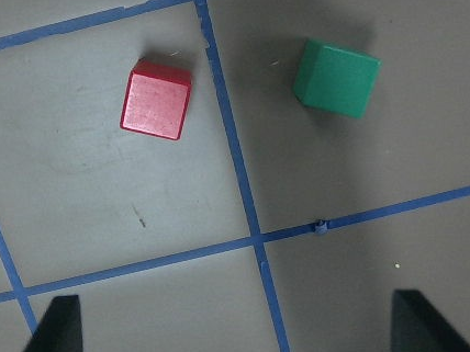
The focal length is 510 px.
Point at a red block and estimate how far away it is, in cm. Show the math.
Pixel: (157, 98)
Endpoints: (126, 93), (187, 106)
Span in pixels = sqrt((187 - 126)**2 + (106 - 93)**2) = 62 px
Physical span ~ 4.8 cm
Depth = focal length * physical span / span in pixels = 510 * 4.8 / 62 = 39.5 cm
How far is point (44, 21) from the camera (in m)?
0.431
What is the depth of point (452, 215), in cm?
48.7
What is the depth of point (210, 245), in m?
0.494
